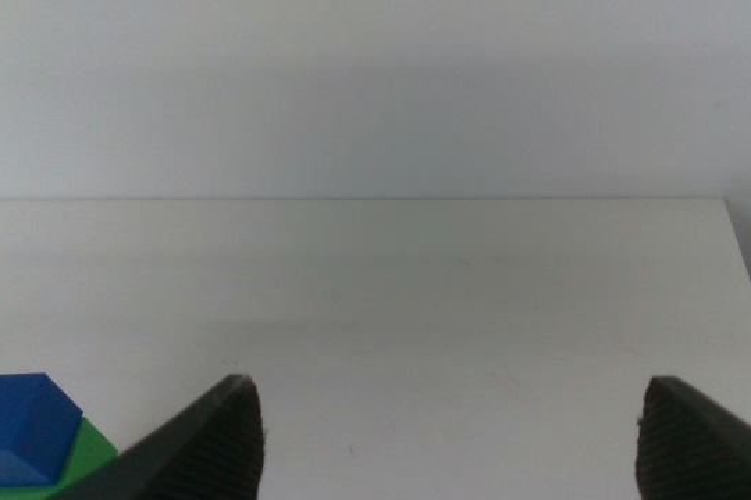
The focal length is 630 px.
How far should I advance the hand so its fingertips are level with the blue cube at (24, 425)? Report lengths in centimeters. 20.3 cm
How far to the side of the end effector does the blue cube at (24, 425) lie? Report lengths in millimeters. 233 mm left
